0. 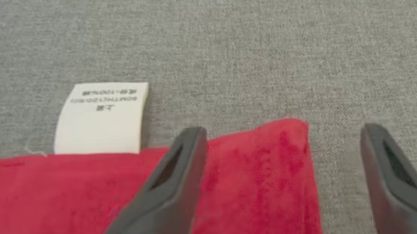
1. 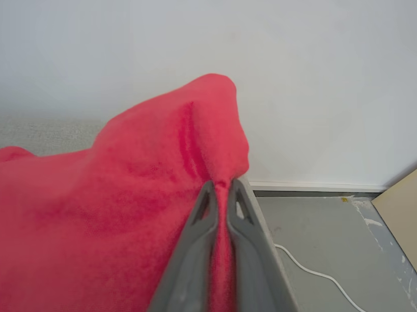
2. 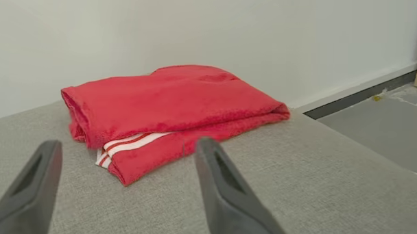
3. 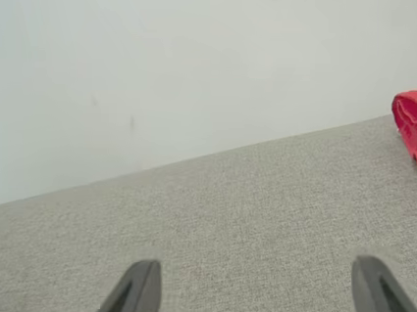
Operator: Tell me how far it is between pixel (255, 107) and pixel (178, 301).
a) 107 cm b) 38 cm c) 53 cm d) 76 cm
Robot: b
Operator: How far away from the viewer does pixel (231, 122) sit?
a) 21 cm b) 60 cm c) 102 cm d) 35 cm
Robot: b
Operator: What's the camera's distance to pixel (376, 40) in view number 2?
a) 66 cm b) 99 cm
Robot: b
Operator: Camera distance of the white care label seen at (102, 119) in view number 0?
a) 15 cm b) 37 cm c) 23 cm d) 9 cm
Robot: a
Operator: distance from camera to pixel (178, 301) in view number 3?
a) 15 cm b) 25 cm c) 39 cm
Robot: b
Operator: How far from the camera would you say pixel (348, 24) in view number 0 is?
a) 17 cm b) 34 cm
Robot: a
